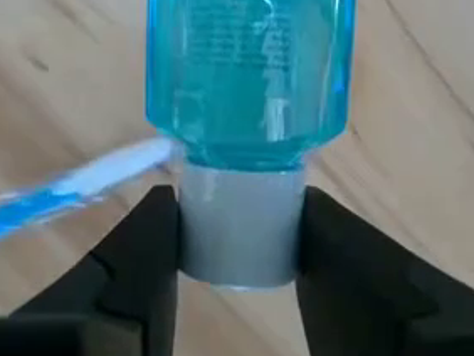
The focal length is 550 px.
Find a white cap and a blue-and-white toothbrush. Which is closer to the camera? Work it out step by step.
White cap: at (241, 205), depth ≈ 8.8 cm
Blue-and-white toothbrush: at (27, 207), depth ≈ 25.5 cm
Depths: 8.8 < 25.5
Closer to the camera: white cap
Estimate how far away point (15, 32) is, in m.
0.252
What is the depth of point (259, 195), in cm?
8.8
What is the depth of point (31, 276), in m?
0.259
